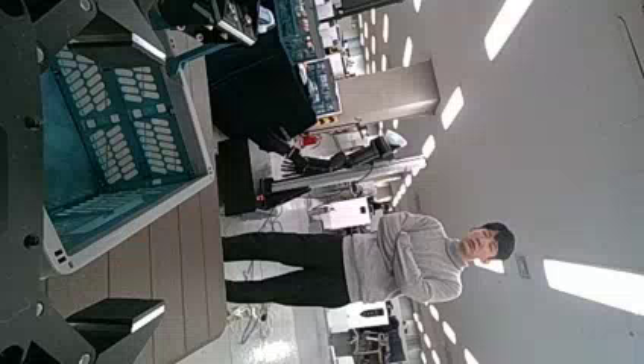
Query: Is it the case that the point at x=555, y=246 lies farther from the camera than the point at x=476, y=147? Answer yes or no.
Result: no
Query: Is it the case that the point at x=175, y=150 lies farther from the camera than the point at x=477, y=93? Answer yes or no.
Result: no
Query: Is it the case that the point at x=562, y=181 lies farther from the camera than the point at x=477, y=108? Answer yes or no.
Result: no
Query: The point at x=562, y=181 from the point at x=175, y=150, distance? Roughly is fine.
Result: approximately 3.1 m
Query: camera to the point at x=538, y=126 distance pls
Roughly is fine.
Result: approximately 2.9 m
